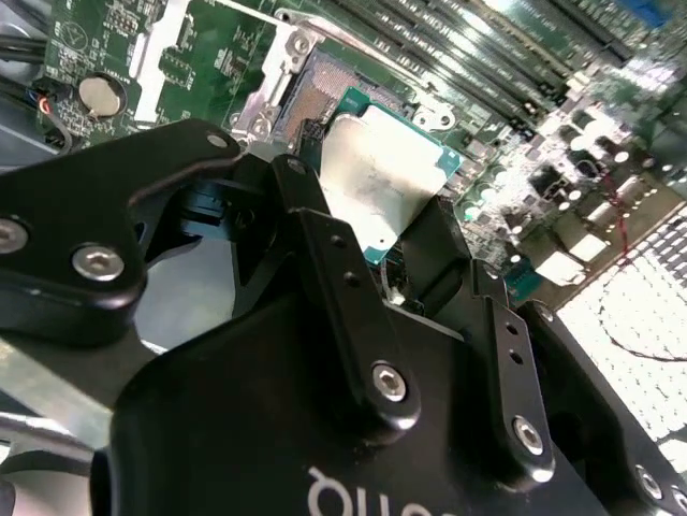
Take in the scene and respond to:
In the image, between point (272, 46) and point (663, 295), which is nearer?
point (272, 46)

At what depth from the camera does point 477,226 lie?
0.867 feet

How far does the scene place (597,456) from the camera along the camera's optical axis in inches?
3.69

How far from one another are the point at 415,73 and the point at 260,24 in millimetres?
78

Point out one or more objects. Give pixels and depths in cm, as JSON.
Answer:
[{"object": "open socket", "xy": [321, 91], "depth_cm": 21.4}, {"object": "cpu", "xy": [382, 177], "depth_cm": 14.8}]

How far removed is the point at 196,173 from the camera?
0.095m

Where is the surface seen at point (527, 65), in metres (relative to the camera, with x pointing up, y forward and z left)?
(0.093, 0.205, -0.090)

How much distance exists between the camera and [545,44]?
20.0cm

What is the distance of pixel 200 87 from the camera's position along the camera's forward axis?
0.713 feet

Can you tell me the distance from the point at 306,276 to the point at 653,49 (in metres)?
0.221

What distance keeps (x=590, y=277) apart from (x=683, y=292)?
0.418 ft

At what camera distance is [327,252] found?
86 millimetres

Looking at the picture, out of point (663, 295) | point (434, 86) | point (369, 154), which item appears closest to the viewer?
point (369, 154)

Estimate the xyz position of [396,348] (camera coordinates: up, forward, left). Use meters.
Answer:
(-0.016, 0.074, -0.010)

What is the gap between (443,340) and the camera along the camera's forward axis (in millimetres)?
96

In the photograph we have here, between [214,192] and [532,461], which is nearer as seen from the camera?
[532,461]

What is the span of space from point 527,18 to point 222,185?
0.568 ft

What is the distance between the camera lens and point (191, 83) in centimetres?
21.6
